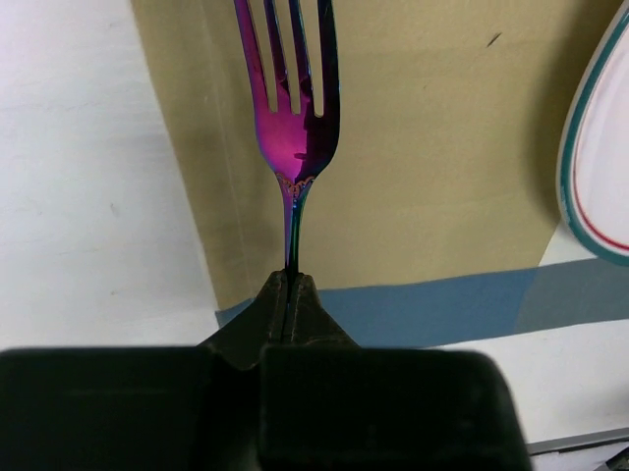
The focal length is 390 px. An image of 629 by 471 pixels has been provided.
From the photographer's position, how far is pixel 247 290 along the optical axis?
0.200 m

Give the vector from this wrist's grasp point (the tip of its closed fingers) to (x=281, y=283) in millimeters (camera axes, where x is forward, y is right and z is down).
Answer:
(-20, -3, -2)

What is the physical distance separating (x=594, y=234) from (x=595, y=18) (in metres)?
0.099

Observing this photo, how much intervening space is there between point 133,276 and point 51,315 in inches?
2.07

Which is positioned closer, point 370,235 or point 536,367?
point 370,235

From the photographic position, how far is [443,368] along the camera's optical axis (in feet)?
0.108

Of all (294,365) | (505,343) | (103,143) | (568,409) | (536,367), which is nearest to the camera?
(294,365)

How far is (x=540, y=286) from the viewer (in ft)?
0.759

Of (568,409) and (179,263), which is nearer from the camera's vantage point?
(179,263)

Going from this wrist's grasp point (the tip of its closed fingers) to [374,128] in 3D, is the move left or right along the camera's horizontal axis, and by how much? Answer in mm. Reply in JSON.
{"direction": "right", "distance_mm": 32}

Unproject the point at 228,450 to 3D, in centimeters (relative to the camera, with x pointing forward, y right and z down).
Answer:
(5.0, -1.0, 2.7)

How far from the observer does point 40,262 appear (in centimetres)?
17.5

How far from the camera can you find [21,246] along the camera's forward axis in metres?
0.168

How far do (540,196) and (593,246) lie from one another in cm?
3.8

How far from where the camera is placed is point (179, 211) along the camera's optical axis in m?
0.167

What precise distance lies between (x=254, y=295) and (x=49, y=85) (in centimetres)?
12.5

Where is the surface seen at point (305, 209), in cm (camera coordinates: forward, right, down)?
(17.3, -0.1, -1.3)

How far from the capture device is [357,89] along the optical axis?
142 millimetres

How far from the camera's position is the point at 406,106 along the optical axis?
0.489ft

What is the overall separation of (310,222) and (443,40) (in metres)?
0.089

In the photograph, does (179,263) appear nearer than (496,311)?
Yes

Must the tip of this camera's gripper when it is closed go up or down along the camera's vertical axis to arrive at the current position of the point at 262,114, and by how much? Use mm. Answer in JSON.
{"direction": "up", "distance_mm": 55}

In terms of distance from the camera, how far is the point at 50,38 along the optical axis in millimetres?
120

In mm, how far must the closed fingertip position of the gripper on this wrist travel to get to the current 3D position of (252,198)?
42

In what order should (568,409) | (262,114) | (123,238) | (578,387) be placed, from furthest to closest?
(568,409) > (578,387) > (123,238) > (262,114)

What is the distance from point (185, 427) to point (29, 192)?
158 millimetres

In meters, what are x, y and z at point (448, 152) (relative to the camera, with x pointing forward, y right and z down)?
(0.164, 0.060, -0.037)
